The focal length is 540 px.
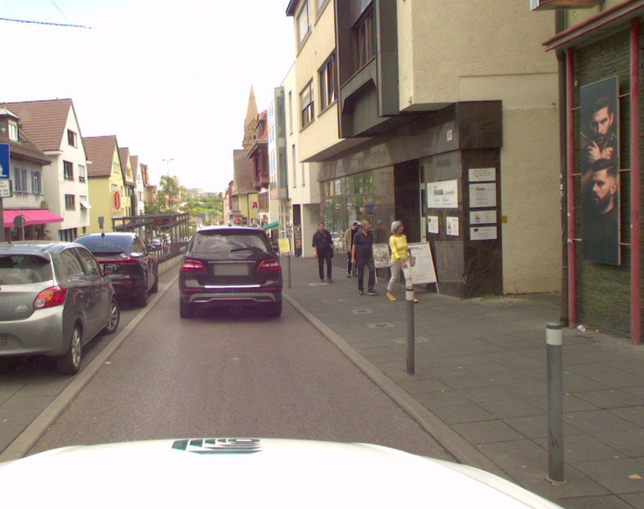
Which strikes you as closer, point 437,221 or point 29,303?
point 29,303

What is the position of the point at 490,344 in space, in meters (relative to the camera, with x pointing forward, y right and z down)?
(7.05, 1.89, 1.05)

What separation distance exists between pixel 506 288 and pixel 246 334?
5487 mm

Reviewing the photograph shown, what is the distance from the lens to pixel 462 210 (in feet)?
35.8

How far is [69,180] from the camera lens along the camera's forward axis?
40475 mm

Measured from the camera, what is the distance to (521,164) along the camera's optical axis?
11128mm

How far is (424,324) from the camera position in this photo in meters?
8.71

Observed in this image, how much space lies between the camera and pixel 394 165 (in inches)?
571

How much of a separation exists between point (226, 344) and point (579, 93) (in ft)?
17.9

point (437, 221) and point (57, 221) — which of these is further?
point (57, 221)

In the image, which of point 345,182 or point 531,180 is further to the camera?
point 345,182

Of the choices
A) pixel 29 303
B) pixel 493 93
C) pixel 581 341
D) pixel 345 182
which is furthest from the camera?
pixel 345 182

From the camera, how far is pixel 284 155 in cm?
3441

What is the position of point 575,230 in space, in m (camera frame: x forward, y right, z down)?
(7.80, 3.12, -0.32)

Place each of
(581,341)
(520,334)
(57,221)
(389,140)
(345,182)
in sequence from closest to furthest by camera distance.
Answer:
1. (581,341)
2. (520,334)
3. (389,140)
4. (345,182)
5. (57,221)

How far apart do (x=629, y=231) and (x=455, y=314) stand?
3112 mm

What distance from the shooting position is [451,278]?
11953 mm

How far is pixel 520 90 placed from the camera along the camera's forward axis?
11.0 metres

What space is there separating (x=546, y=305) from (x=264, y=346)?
4.99 m

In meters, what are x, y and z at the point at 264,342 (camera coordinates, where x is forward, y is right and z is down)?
(7.62, -0.86, 1.21)

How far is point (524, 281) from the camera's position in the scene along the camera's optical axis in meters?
11.3

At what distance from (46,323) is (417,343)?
4.57 m

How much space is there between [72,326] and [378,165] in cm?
1114
